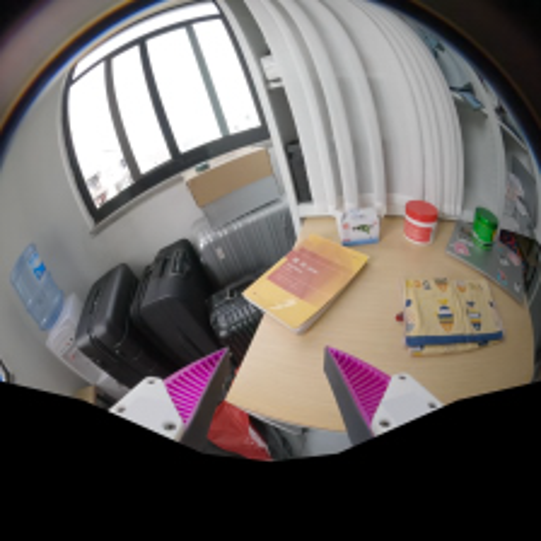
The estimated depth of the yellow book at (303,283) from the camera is 16.6 in.
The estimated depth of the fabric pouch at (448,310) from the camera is 11.0 in.
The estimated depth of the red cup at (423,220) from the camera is 15.5 in.
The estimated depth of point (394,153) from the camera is 16.6 in.
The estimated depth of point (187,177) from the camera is 27.9 in.
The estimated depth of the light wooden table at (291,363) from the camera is 12.7 in.
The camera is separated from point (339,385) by 4.2 in.
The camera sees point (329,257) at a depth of 18.0 in.
